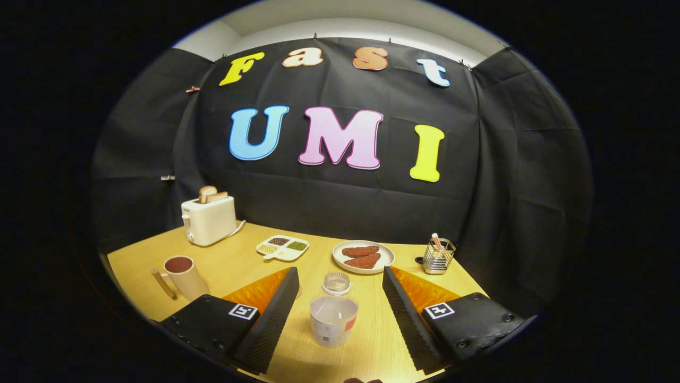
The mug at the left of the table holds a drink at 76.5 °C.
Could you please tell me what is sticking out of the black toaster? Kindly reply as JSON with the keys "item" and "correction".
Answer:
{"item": "bread slices", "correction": "The toaster is white or cream, not black."}
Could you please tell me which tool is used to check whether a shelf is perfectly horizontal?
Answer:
A spirit level
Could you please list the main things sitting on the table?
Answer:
Toaster, mug, divided tray, plate of food, wire basket, cups
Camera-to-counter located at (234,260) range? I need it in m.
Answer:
0.40 m
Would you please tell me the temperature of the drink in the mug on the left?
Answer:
76.5 °C
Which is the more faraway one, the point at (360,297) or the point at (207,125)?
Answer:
the point at (207,125)
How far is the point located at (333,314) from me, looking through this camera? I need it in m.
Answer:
0.16 m
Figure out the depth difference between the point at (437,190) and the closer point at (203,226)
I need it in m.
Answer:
0.28 m
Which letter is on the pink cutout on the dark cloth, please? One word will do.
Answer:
M
